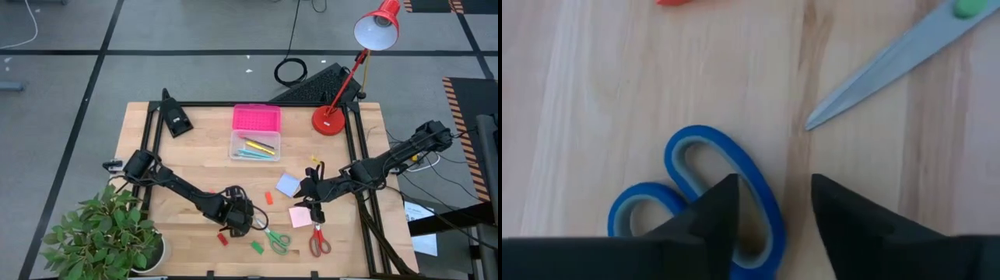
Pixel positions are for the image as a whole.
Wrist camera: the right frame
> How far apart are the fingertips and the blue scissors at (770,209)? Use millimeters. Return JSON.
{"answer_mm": 10}
